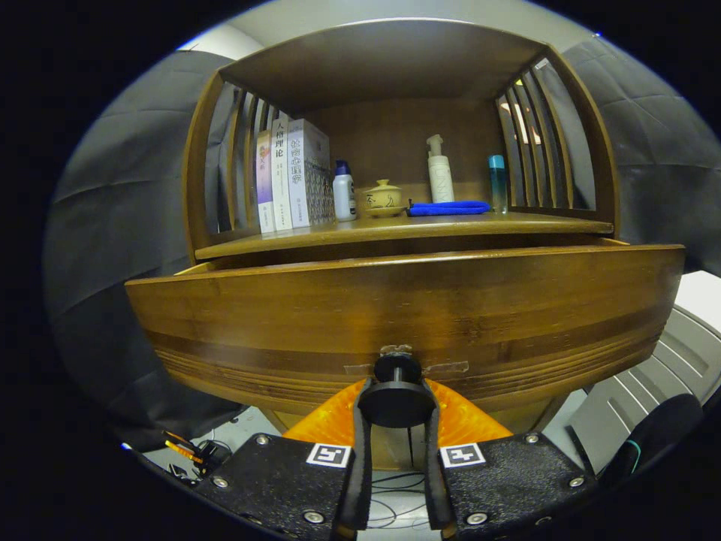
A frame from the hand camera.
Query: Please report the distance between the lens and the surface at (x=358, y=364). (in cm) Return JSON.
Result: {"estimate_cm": 14.7}
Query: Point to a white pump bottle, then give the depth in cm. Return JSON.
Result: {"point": [440, 173], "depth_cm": 50.6}
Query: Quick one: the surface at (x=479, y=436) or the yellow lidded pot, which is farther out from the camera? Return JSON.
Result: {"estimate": "yellow lidded pot"}
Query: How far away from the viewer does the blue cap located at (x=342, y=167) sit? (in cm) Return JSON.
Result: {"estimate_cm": 49.2}
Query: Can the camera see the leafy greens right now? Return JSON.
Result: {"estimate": false}
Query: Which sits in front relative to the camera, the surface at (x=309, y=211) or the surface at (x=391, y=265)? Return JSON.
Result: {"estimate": "surface at (x=391, y=265)"}
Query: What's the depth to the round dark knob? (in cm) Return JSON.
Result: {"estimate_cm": 10.0}
